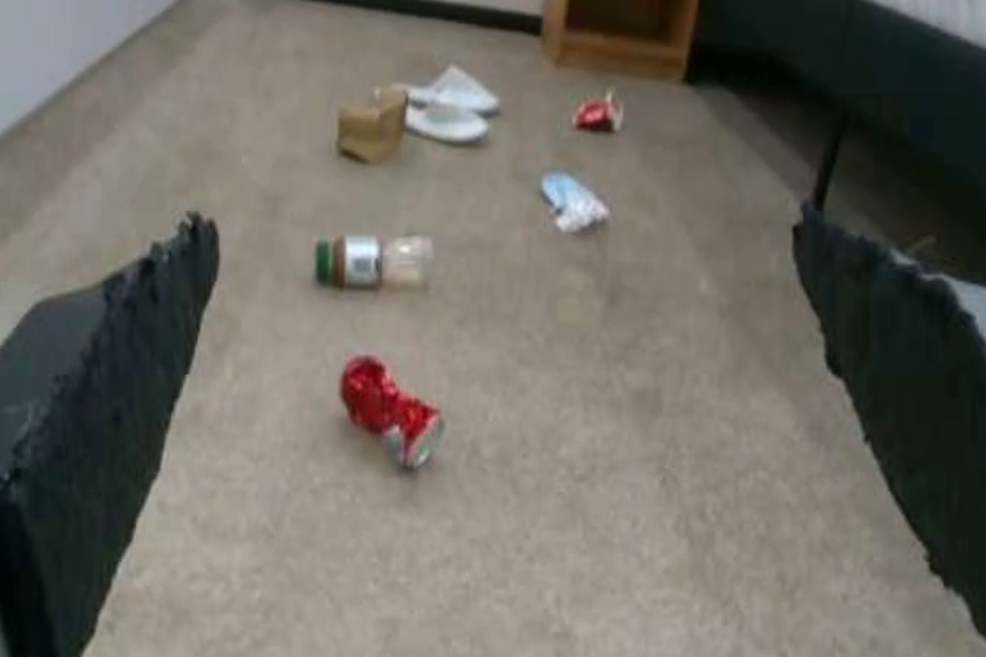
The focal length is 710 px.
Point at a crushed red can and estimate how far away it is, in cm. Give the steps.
Pixel: (381, 408)
Edge pixels: (343, 374), (433, 450)
Size in the image = sqrt((433 - 343)**2 + (450 - 374)**2) = 118 px
Actual size ~ 11.9 cm
Distance from the camera = focal length * actual size / size in the image = 710 * 11.9 / 118 = 71.6 cm
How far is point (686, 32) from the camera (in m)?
2.108
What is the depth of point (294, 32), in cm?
202.8
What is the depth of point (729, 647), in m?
0.623
